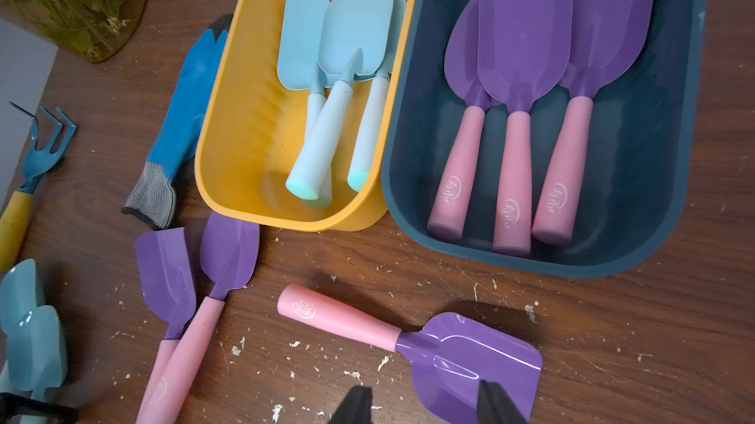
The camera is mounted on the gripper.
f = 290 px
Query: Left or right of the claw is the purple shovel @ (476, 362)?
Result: right
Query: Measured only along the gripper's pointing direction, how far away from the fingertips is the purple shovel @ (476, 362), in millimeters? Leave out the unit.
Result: 84
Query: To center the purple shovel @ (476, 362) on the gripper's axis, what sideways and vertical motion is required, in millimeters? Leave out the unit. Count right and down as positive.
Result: [42, 77]
